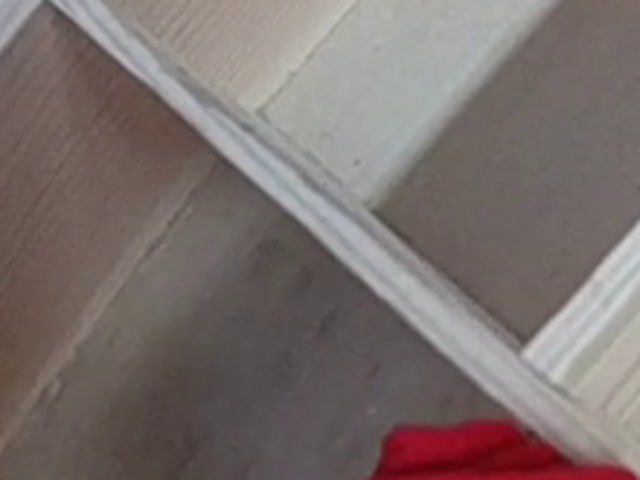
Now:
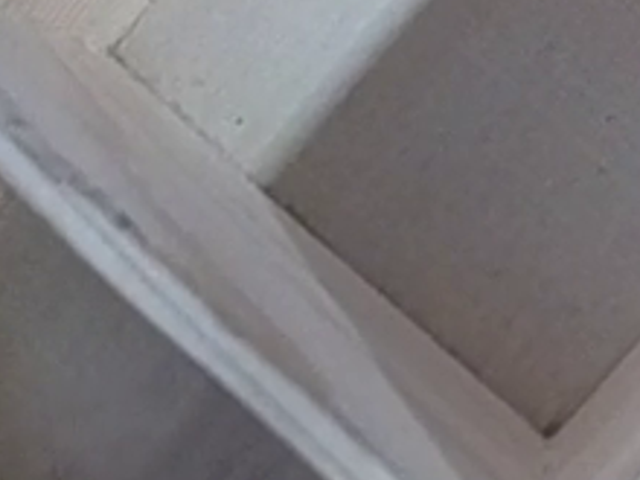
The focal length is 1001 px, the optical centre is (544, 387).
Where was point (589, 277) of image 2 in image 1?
hidden
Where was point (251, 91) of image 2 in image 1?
[366, 140]
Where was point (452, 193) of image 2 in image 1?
[519, 210]
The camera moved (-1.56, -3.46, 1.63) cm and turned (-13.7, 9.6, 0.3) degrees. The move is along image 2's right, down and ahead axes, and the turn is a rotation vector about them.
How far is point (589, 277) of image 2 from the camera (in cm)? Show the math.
Same point in image 1: hidden, so can't triangulate
Depth by eye ~ 11.0 cm
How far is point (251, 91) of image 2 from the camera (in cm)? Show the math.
Same point in image 1: (366, 140)
Lens distortion: too large to triangulate
Depth by eye ~ 10.8 cm
